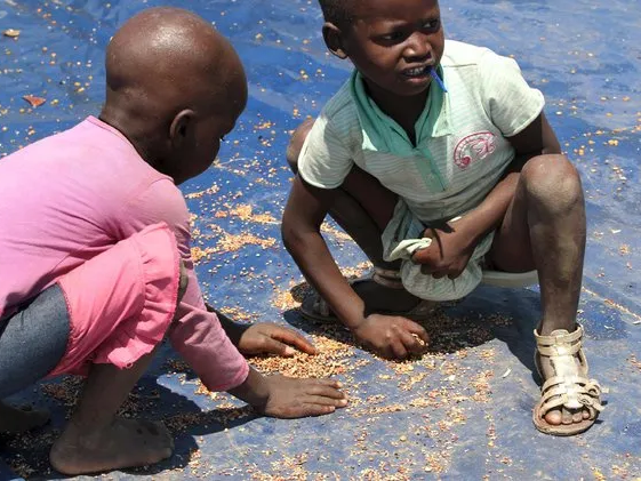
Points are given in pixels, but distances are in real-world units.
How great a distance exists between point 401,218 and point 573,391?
0.70 metres

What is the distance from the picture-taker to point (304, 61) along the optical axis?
4.65 metres

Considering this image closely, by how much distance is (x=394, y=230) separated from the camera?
9.88ft

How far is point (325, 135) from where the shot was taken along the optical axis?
2.83 metres

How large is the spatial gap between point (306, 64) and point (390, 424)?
7.64 ft

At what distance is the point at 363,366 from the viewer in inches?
115

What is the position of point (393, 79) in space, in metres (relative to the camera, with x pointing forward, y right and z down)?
(2.67, 0.18, -0.40)

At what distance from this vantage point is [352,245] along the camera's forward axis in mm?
3507

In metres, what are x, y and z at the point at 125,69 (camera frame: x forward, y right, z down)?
(2.43, -0.44, -0.39)

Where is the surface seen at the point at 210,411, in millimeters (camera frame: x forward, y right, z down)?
(2741, -281, 439)

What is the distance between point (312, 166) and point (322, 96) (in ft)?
5.21

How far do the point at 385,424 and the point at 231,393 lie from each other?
392 millimetres

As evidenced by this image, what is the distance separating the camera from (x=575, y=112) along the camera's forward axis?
416cm

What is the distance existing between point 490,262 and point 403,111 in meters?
0.52

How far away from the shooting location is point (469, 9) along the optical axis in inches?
199

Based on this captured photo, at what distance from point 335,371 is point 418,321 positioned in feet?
1.14

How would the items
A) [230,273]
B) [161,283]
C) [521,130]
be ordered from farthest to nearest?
1. [230,273]
2. [521,130]
3. [161,283]

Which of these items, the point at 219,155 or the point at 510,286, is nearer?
the point at 510,286

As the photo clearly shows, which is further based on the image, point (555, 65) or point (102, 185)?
point (555, 65)

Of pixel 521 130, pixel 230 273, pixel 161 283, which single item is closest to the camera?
pixel 161 283

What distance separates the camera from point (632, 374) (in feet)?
9.19

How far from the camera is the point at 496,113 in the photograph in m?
2.77

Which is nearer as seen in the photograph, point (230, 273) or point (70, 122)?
point (230, 273)
